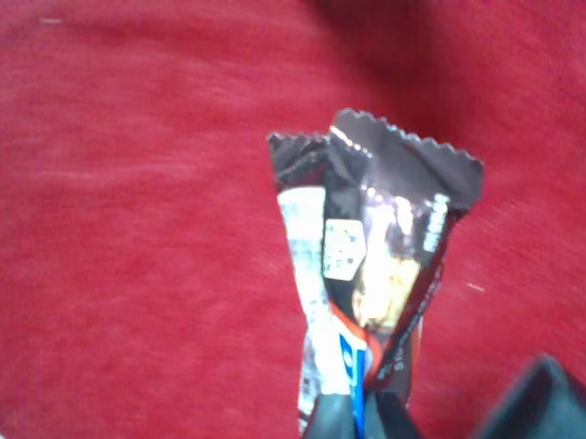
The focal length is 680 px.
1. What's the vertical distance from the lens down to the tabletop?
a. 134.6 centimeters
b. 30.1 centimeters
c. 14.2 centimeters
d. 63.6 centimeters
b.
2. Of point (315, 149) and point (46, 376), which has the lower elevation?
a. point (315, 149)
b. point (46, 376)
b.
